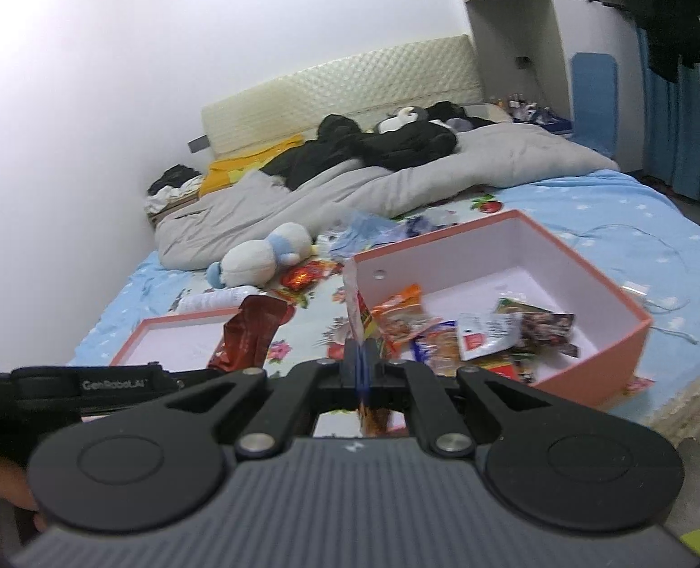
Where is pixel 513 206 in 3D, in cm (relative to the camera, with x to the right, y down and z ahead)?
(40.9, -19.0, 75.6)

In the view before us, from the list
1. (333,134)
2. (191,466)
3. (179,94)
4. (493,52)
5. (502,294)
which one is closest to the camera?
(191,466)

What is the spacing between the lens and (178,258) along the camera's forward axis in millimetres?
1017

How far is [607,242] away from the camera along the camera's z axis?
1.759ft

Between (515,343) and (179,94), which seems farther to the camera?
(179,94)

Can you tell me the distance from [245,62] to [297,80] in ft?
1.31

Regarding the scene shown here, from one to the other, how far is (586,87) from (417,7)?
1155 mm

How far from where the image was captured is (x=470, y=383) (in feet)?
0.27

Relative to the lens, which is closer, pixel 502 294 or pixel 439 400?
pixel 439 400

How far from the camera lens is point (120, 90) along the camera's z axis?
1608 millimetres

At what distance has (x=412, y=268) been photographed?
57.0cm

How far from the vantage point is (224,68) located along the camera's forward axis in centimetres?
178.7

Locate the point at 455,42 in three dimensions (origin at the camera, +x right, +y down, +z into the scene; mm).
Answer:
(653, -1502, 1622)

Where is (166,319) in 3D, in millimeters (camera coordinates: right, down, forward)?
(-450, 92, 737)

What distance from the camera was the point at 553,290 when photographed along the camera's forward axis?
470mm

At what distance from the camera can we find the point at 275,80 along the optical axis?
1799mm

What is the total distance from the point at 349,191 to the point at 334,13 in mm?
1600

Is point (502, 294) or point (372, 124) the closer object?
point (502, 294)

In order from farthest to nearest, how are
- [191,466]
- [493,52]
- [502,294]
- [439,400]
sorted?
[493,52] → [502,294] → [439,400] → [191,466]

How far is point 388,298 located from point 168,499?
1.847 feet

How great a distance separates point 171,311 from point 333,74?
1.72 m

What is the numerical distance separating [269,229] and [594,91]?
174.1 cm

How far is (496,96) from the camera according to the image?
1.80 m
